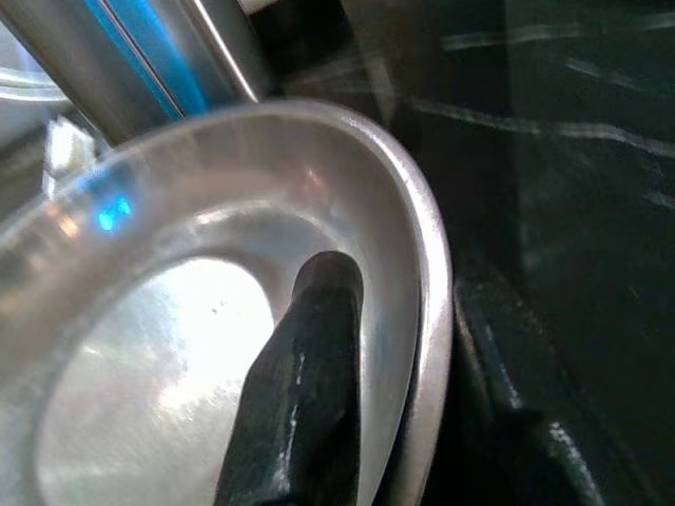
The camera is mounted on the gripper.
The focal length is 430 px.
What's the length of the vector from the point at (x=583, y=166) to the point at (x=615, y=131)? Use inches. Around 0.8 in
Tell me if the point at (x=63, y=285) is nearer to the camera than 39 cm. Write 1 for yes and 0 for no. 1
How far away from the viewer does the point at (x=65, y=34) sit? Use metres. Around 0.200 m
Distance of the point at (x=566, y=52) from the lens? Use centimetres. Around 17.3 cm
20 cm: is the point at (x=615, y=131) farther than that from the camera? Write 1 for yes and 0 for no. 0
